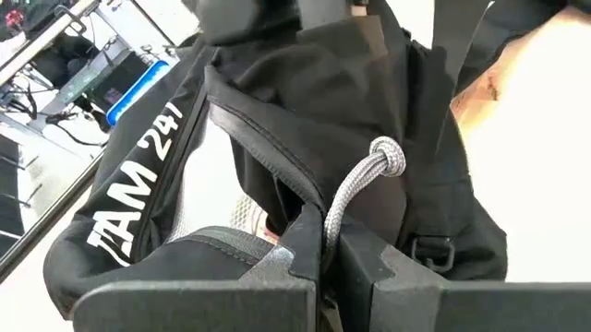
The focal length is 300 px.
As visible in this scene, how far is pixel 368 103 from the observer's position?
13.5 cm

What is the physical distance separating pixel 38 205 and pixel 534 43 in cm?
363.9

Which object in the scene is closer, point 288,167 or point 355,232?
point 355,232

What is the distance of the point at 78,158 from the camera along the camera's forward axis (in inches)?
99.88

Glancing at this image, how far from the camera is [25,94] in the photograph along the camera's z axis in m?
2.11

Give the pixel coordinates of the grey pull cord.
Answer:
(337, 217)

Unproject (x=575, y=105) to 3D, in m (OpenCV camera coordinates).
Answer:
(0.211, -0.048, 0.224)

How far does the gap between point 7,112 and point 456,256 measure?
292.0 centimetres

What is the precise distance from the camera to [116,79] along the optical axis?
224.9 cm

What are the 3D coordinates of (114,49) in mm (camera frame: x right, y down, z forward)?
(-1405, -918, 2271)

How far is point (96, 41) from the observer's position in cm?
232.7

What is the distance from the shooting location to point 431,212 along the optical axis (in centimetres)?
16.8

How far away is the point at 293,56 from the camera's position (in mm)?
133

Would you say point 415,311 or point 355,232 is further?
point 355,232

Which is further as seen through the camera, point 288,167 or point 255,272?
point 288,167

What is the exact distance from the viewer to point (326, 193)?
110mm

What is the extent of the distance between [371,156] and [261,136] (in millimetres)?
44

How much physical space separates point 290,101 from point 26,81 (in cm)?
282.7
